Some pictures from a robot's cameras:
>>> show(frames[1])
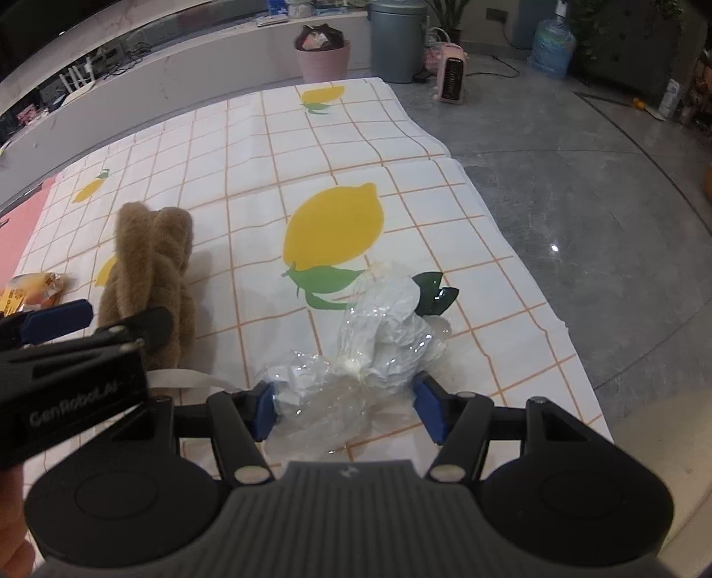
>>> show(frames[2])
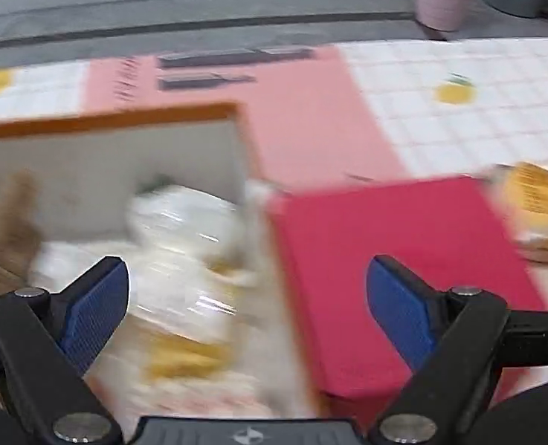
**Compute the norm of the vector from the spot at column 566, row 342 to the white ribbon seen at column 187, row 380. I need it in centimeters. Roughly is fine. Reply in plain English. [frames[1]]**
Close to 23 centimetres.

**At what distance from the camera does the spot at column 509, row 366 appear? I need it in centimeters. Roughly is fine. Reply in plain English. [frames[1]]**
19 centimetres.

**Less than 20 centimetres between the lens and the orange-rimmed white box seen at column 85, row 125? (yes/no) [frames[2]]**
no

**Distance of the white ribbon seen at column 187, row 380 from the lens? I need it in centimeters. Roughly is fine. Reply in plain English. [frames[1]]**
I'd say 14 centimetres.

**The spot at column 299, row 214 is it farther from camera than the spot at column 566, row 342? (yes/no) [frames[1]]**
yes

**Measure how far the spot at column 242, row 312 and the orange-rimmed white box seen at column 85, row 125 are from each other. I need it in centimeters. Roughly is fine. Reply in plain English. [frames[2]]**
Straight line: 16 centimetres.

